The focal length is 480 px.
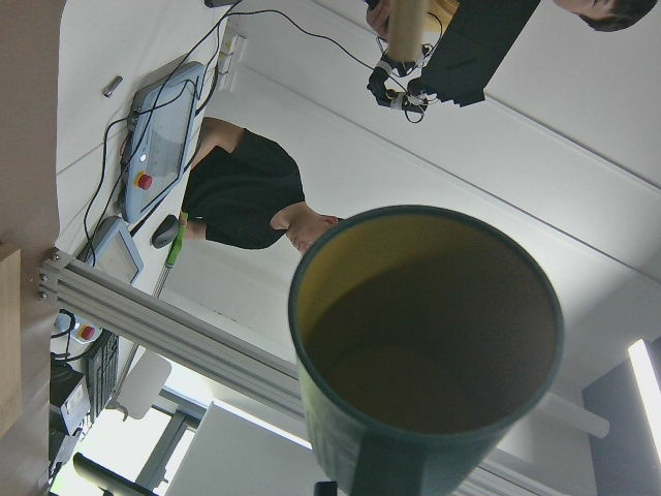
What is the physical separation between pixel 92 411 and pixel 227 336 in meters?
1.08

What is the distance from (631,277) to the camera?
2.57 metres

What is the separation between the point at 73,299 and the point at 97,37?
34.0cm

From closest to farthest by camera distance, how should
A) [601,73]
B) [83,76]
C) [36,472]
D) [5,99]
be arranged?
1. [5,99]
2. [83,76]
3. [36,472]
4. [601,73]

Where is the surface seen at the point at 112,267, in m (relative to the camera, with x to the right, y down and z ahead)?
(-0.455, 0.034, 0.998)

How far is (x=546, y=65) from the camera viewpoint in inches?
79.95

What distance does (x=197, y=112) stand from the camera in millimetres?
1086

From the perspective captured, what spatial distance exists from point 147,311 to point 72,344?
2.071 feet

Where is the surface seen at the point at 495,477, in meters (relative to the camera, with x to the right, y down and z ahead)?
(0.193, 0.267, 0.564)

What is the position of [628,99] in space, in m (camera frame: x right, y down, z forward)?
(1.271, -0.646, 2.045)

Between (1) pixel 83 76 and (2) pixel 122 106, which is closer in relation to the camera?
(1) pixel 83 76

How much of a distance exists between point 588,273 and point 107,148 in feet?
8.37

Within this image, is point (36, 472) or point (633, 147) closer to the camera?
point (36, 472)

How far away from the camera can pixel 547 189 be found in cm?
237.1

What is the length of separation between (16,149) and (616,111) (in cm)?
231.3

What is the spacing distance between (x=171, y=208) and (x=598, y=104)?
184.7 centimetres

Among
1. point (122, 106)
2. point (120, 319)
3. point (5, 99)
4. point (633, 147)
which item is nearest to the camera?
point (5, 99)

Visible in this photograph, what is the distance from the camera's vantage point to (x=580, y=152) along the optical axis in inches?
87.33

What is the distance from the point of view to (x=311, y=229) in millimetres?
1763

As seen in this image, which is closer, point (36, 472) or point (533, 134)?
point (36, 472)

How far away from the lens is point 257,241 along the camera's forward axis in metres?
1.87

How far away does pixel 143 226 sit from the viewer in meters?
1.14

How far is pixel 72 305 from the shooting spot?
0.57 m
